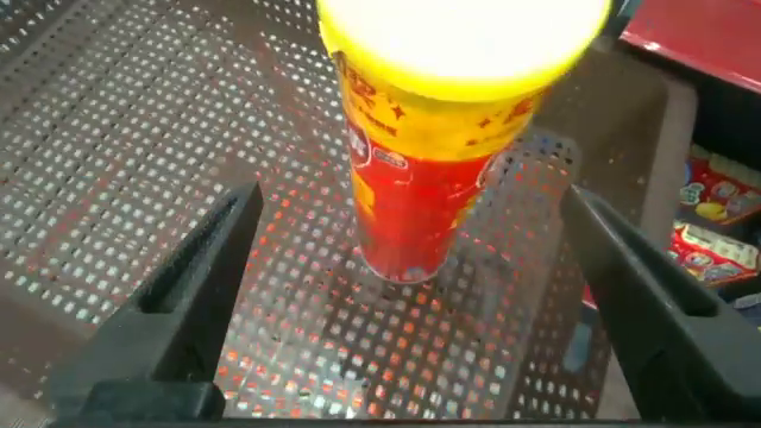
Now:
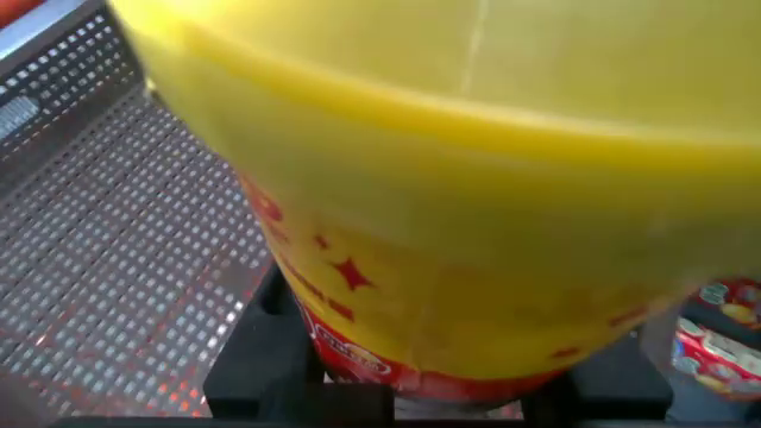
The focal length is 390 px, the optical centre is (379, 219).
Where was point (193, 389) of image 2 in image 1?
hidden
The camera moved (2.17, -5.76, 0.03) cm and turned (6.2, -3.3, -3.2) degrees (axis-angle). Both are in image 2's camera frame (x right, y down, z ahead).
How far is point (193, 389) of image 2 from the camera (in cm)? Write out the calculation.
Same point in image 1: hidden, so can't triangulate
Estimated depth ≈ 29.0 cm
